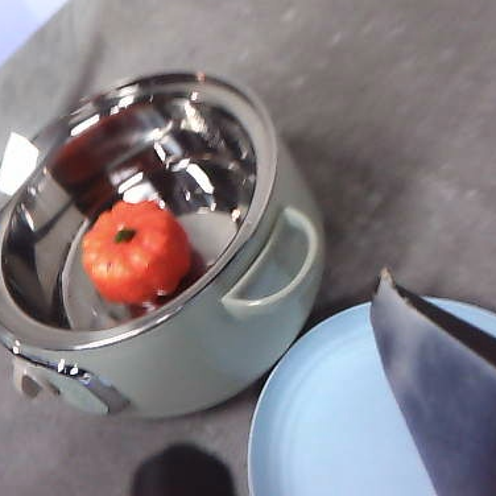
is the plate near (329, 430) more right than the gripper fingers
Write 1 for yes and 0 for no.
1

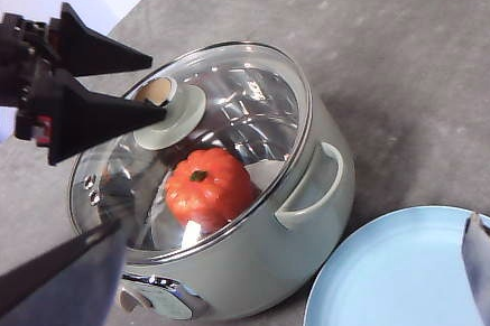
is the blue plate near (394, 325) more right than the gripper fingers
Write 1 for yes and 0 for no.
1

